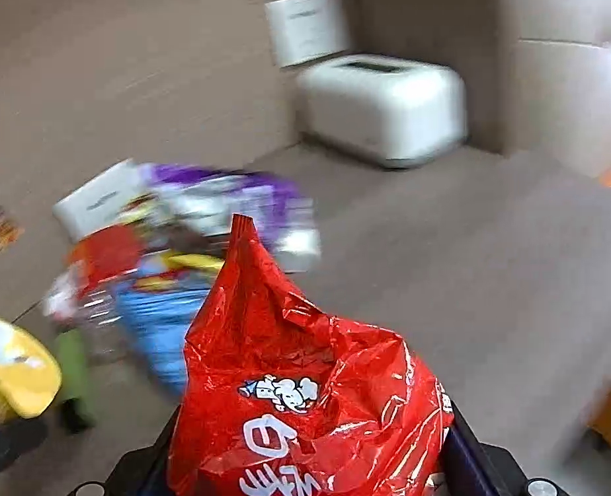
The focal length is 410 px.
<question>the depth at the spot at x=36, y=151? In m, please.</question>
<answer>0.333</answer>
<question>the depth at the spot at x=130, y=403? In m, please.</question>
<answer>0.259</answer>
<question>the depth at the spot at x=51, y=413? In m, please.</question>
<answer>0.264</answer>
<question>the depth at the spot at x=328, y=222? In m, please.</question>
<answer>0.367</answer>
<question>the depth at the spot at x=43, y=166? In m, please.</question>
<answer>0.343</answer>
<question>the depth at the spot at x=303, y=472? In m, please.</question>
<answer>0.071</answer>
